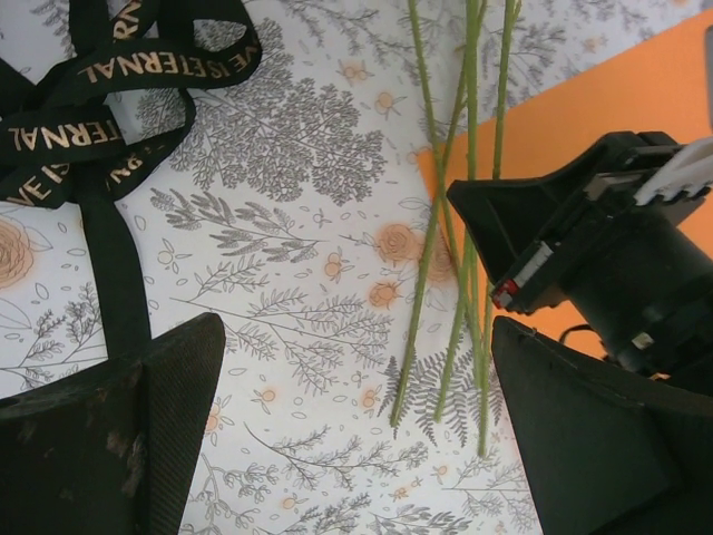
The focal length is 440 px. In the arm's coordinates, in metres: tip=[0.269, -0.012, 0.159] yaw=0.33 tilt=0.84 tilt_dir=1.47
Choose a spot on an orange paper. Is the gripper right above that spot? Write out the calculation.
Orange paper: at (650, 88)
Going straight down, the gripper lands at: (262, 271)
Error right in the picture ≈ 0.359 m
Error up in the picture ≈ 0.149 m
Picture right, in the arm's axes = (cos(yaw), sin(yaw)) = (cos(0.33), sin(0.33)) = (0.946, 0.324)
Picture up, in the arm's axes = (-sin(yaw), cos(yaw)) = (-0.324, 0.946)
Move = error right × picture right + error up × picture up = 0.359 × (0.946, 0.324) + 0.149 × (-0.324, 0.946) = (0.291, 0.257) m
Target = tip + move = (0.269, -0.012) + (0.291, 0.257) = (0.560, 0.245) m
Distance to move = √(0.291² + 0.257²) = 0.388 m
Lined up (within 0.02 m)? 0.388 ≥ 0.02, so no
